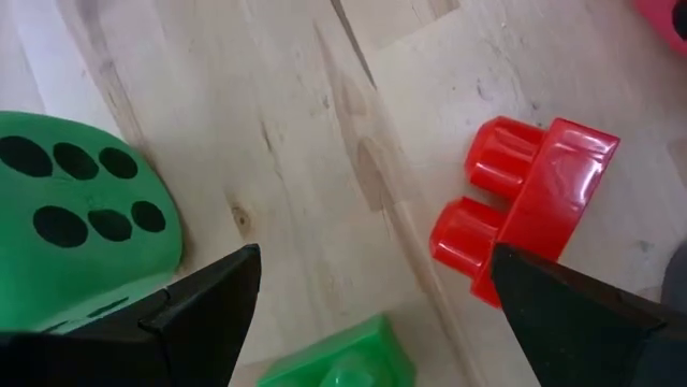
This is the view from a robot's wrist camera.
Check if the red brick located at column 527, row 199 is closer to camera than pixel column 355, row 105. Yep
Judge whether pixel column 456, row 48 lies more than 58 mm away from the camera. Yep
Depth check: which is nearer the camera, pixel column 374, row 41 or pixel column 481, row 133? Pixel column 481, row 133
